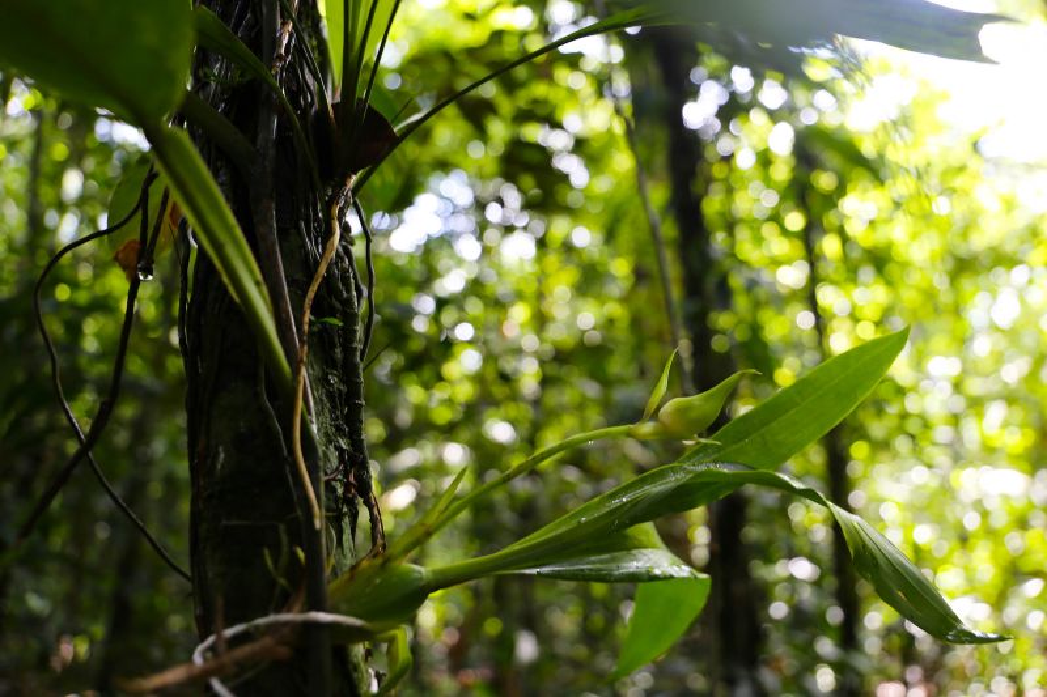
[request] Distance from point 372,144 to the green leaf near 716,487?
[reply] Just about 0.333 meters.
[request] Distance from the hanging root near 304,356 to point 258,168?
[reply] Just about 0.139 meters.
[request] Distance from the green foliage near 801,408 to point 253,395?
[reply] Just about 0.395 meters.
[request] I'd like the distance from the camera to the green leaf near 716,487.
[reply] Looks like 0.913 meters.
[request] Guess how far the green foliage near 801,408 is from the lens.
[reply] It's about 0.975 meters away.
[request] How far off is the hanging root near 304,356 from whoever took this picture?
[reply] 0.828 meters or so.
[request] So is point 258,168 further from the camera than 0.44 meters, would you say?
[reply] yes
